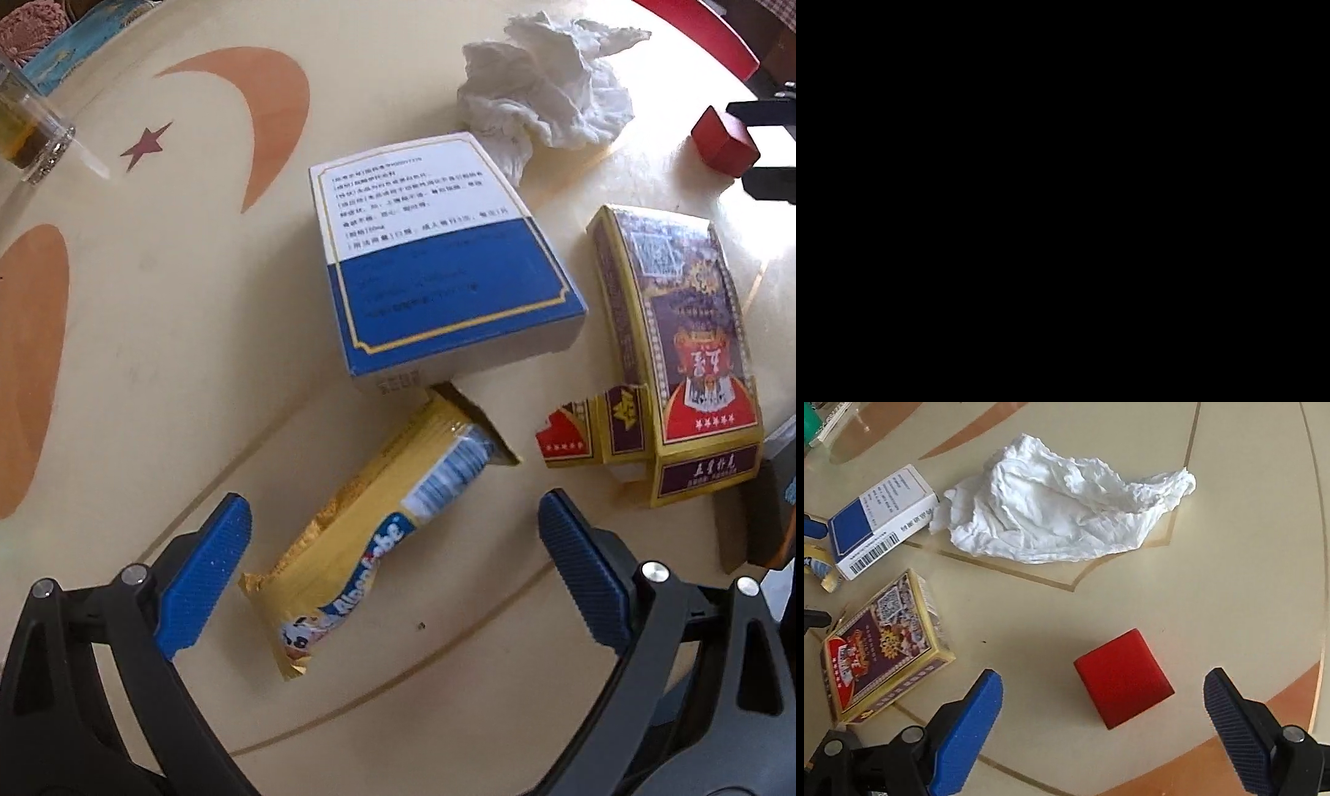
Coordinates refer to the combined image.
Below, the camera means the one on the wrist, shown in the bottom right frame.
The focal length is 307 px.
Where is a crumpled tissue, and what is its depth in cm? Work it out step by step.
Location: (1055, 504)
Edges: (1051, 562), (1074, 456)
Span in pixels = √((1074 - 1051)² + (562 - 456)²) = 108 px
True span ≈ 5.5 cm
Depth = focal length · true span / span in pixels = 307 · 5.5 / 108 = 15.6 cm
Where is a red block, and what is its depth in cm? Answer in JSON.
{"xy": [1123, 679], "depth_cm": 11.0}
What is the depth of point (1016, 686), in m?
0.14
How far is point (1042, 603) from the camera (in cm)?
15.8
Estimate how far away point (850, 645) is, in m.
0.14
